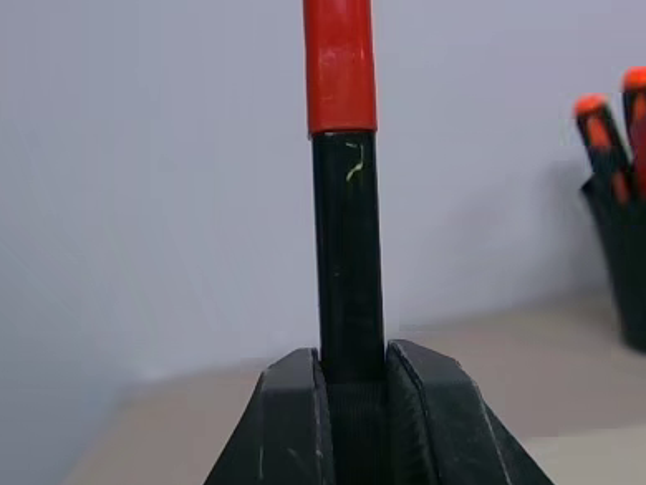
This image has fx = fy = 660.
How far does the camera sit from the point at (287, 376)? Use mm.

89 millimetres

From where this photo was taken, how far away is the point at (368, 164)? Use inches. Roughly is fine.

4 inches

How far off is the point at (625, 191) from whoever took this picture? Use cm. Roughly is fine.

43 centimetres

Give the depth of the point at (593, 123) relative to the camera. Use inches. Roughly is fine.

19 inches

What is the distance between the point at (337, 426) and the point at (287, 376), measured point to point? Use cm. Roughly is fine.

1 centimetre

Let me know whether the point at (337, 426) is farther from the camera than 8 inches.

No

